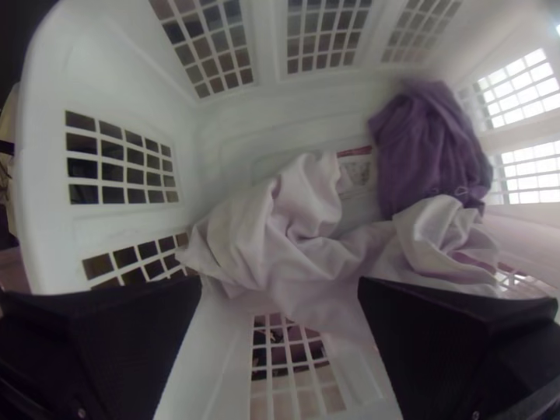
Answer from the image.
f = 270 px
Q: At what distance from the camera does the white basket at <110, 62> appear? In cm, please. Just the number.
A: 17.8
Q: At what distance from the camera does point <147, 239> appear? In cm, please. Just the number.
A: 24.5
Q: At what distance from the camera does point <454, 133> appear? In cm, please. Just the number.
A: 32.3
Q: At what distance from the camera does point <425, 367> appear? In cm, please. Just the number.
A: 6.0
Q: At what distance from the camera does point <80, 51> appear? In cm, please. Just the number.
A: 14.0
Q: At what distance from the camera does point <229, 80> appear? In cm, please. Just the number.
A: 33.0
